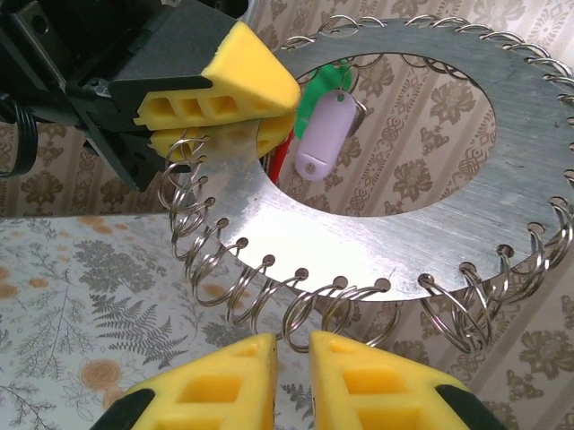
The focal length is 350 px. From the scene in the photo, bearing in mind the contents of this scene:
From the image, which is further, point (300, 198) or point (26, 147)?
point (300, 198)

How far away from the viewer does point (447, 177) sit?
55.8 centimetres

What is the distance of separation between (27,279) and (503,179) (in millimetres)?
555

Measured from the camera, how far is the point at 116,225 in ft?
2.209

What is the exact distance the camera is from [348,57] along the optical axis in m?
0.155

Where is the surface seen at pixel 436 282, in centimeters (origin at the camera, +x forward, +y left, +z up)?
(9.2, -3.9, -1.8)

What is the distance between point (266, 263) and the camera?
106mm

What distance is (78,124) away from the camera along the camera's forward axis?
6.13 inches

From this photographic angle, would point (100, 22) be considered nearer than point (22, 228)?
Yes

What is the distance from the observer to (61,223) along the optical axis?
60.9 centimetres

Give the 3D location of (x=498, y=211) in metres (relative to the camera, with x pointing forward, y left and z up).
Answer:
(0.099, -0.059, 0.001)

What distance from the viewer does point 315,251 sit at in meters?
0.104

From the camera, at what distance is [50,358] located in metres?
0.372

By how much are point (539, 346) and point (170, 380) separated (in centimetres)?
58.9

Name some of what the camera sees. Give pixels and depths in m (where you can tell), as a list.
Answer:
- keyring [386, 215]
- table [72, 296]: 0.466 m
- split rings [269, 287]

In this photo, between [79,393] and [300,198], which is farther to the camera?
[300,198]

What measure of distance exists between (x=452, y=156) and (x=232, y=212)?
20.64 inches

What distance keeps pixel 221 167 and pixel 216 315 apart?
45.6 centimetres
